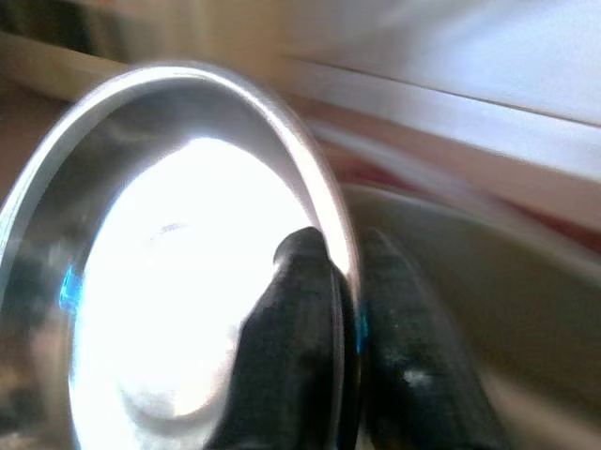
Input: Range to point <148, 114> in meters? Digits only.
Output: 0.144
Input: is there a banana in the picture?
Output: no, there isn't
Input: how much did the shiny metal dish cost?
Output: can't tell from a photo
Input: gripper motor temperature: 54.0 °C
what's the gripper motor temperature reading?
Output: 54.0 °C
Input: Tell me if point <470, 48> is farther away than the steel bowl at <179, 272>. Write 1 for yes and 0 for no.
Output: 1
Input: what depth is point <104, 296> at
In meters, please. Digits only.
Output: 0.160
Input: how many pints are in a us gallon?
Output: 8 pints
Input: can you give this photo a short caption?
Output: gripper holding a shiny metal bowl
